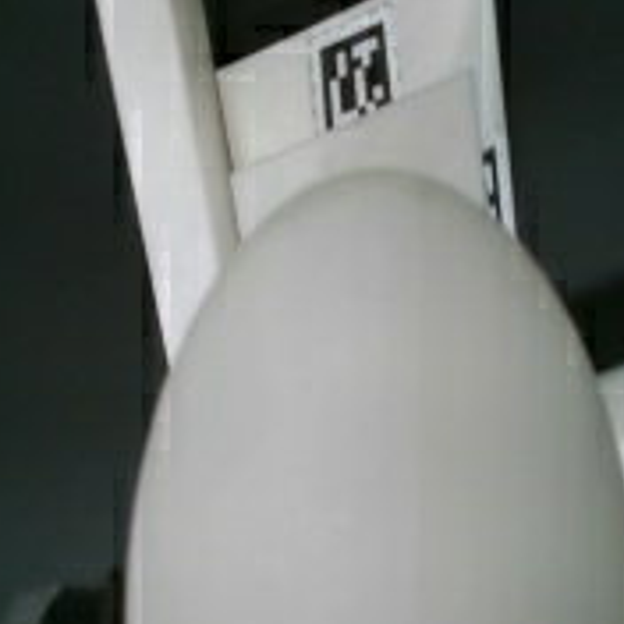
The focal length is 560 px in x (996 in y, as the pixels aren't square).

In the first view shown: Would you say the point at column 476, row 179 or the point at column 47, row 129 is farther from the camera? the point at column 47, row 129
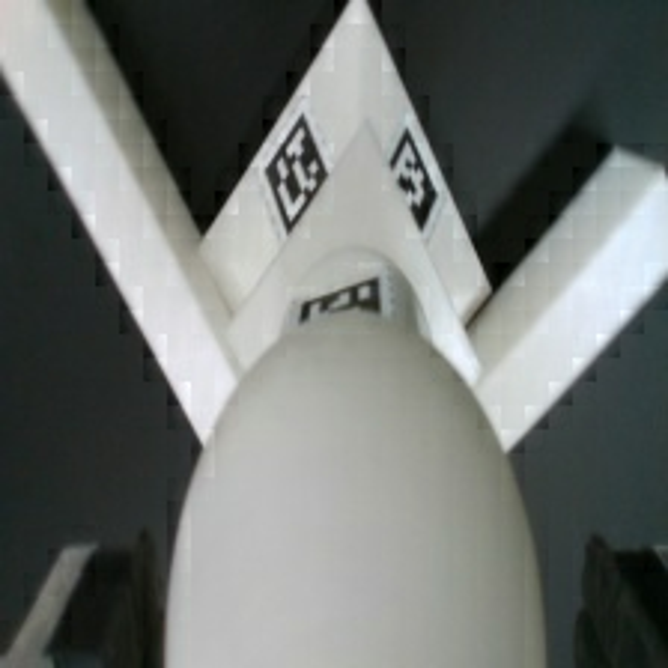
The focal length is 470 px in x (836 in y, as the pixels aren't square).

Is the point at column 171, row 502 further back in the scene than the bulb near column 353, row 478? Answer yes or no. yes
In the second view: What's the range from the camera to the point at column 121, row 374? 20.7 cm
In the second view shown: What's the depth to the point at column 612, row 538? 23.0 cm
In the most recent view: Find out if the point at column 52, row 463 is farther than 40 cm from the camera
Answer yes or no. no
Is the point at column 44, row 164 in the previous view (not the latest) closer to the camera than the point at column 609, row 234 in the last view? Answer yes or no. no
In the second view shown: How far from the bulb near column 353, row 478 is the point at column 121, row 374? 17.5 cm
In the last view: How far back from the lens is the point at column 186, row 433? 21.4 cm
